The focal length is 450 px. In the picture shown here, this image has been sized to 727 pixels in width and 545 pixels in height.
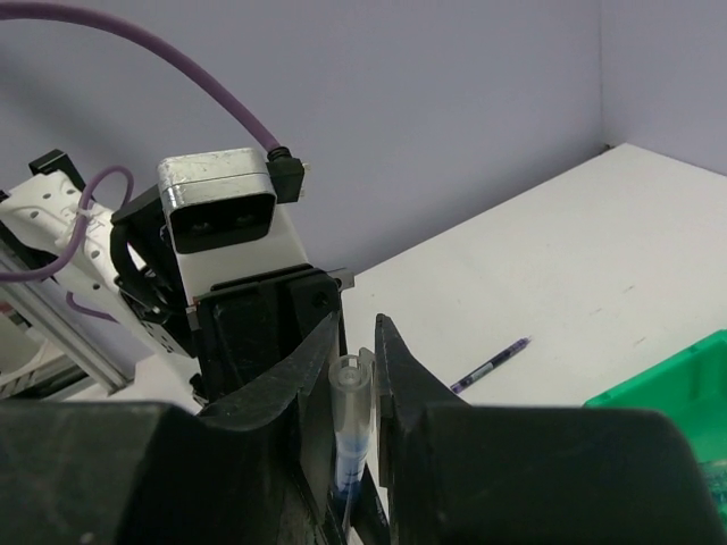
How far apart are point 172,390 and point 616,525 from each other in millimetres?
774

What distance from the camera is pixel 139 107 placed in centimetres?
58.4

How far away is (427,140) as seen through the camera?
761mm

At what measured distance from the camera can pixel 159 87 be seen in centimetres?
58.1

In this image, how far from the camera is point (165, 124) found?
60.4 centimetres

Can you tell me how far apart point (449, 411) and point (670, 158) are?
2.955 feet

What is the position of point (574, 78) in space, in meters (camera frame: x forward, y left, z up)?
(0.797, -0.362, 0.344)

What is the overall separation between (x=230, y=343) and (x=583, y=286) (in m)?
0.533

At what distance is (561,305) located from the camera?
1.913ft

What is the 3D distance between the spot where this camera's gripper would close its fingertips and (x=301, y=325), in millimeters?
54

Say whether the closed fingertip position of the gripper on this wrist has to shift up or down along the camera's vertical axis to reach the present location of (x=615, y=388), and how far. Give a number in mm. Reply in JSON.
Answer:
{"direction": "down", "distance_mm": 86}

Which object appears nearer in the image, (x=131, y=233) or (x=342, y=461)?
(x=342, y=461)

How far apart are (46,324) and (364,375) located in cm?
75.1

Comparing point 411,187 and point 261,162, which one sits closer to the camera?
point 261,162

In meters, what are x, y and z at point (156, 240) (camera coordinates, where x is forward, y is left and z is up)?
(0.244, 0.120, 0.016)

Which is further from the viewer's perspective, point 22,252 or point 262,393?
point 22,252

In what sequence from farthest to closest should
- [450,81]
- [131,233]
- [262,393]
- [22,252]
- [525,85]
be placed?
[525,85] > [450,81] > [22,252] > [131,233] > [262,393]

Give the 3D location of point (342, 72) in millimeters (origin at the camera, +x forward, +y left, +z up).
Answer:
(661, 46, 294)

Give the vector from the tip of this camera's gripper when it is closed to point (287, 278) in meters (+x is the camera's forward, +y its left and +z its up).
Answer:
(0.054, 0.033, 0.015)

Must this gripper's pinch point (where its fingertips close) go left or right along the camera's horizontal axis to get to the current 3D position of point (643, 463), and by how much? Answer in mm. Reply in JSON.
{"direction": "right", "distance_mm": 25}

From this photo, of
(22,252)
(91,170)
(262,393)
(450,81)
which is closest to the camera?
(262,393)

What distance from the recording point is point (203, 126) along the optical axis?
2.041ft

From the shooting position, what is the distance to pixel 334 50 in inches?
25.29

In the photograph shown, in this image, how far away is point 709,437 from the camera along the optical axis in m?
0.401

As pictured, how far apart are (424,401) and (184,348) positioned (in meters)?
0.279

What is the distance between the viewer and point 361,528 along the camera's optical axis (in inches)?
6.73

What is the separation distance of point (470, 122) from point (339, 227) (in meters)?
0.293
